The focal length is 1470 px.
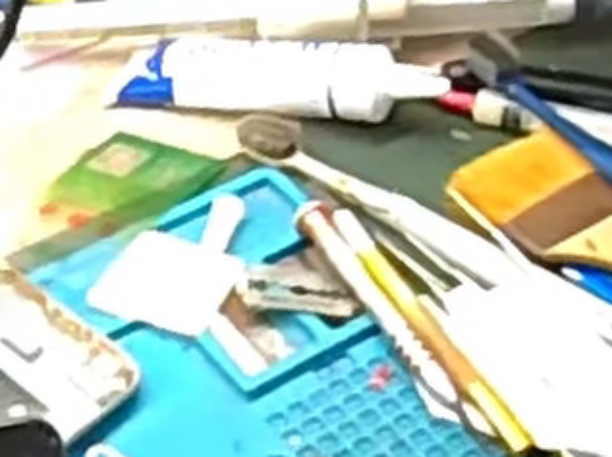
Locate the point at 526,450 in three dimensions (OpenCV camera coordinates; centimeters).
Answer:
(6.9, 6.9, 46.0)

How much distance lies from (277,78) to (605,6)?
0.474ft

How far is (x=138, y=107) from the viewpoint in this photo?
591 mm

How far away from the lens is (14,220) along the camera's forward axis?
1.783 feet

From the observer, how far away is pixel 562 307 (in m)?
0.501

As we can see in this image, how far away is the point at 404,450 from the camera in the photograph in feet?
1.526

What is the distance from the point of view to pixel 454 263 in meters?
0.519

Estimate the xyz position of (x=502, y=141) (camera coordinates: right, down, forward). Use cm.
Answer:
(7.8, -3.4, 57.7)

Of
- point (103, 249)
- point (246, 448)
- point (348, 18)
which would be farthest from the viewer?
point (348, 18)

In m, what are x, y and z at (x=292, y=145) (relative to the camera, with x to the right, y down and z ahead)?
(-0.005, -0.032, 0.563)

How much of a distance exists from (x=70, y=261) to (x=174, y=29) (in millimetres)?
130

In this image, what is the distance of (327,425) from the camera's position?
47.2 cm

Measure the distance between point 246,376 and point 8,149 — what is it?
5.53 inches

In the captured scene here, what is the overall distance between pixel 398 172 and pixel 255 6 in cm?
9.8

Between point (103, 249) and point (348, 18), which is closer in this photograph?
point (103, 249)

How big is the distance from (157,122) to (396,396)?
0.543 feet

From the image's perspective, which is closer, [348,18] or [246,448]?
[246,448]

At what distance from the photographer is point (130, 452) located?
18.24 inches

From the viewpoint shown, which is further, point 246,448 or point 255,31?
point 255,31

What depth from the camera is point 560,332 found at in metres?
0.490

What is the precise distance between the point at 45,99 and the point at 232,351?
6.46 inches

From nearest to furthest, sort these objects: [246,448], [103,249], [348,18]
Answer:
[246,448], [103,249], [348,18]

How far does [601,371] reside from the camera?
0.478 meters
